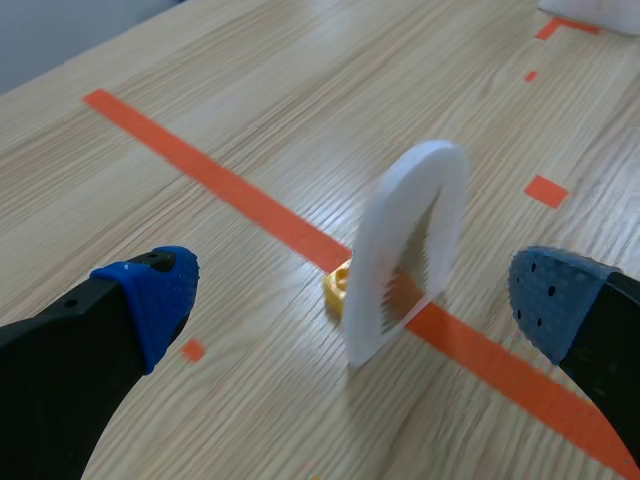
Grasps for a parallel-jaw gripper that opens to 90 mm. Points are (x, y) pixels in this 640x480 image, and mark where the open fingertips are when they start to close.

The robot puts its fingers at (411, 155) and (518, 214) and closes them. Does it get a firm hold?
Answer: Yes

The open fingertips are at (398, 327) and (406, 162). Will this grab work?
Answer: Yes

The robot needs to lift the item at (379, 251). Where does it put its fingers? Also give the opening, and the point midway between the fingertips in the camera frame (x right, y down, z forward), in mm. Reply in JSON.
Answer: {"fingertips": [[333, 211], [479, 247]], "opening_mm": 51, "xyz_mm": [28, -7, 135]}

